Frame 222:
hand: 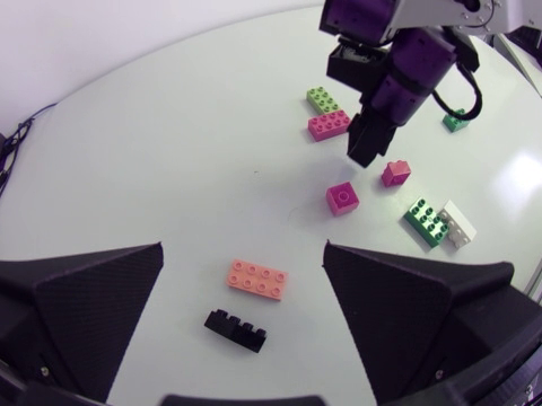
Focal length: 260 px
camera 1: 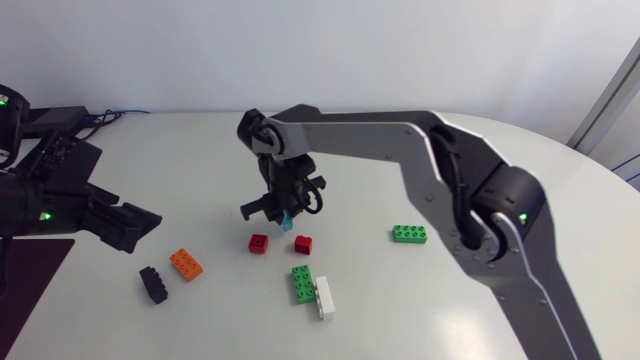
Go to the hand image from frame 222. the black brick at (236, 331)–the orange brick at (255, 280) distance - 6.0 cm
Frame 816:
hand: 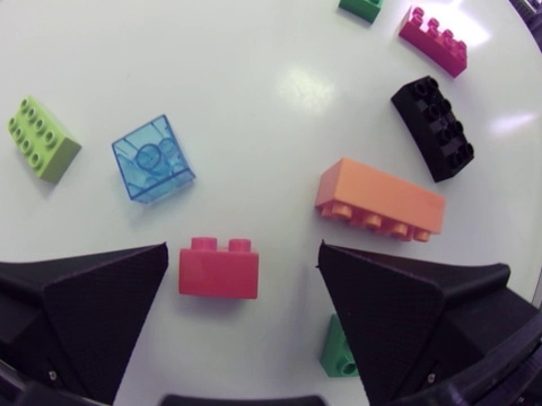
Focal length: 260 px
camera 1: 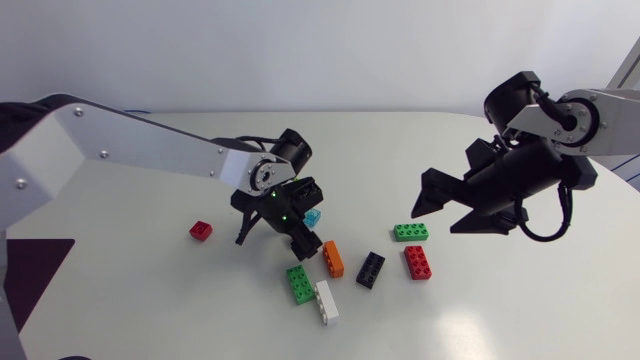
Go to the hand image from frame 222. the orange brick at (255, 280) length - 6.3 cm
